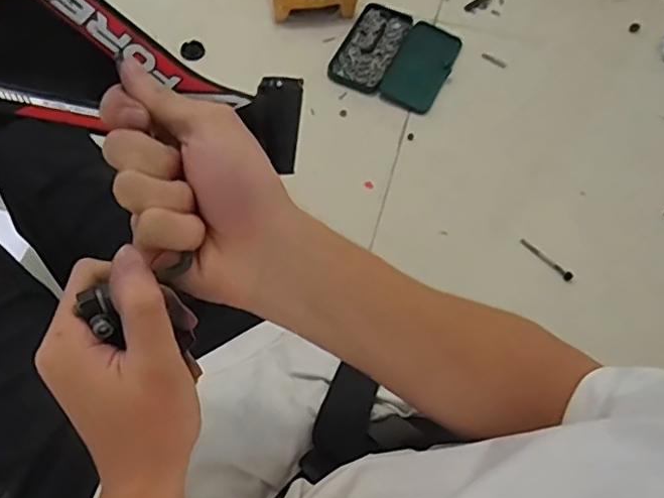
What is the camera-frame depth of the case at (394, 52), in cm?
136.7
